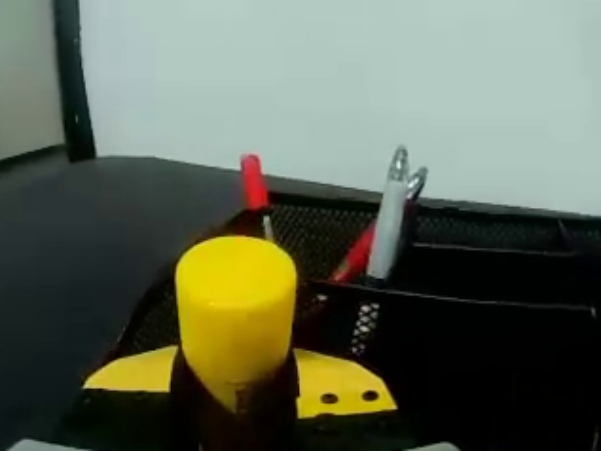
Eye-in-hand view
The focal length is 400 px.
Query: Guess how far the red pen at <254, 188> is from the lens. In m, please.
Result: about 0.179 metres
Query: Guess how far the silver-clipped pen at <395, 213> is from the lens. In m, please.
Result: about 0.159 metres
Query: Guess how far the glue stick at <234, 321> is from the lens. In m, please.
Result: about 0.089 metres
Query: Guess how far the point at <543, 167> is from the lens. In m, please.
Result: about 0.395 metres
Query: Guess how far the point at <143, 190> is from the lens. In m, please.
Result: about 0.540 metres
